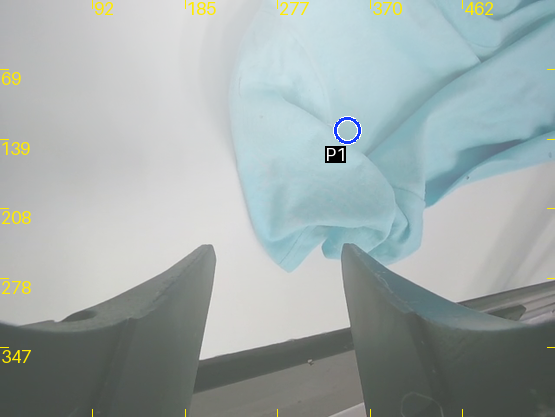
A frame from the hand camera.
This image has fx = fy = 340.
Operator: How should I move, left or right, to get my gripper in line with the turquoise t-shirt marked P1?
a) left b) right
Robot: b)
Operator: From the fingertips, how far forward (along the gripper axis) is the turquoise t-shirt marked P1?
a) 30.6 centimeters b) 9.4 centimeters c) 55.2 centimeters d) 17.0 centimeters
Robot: b)
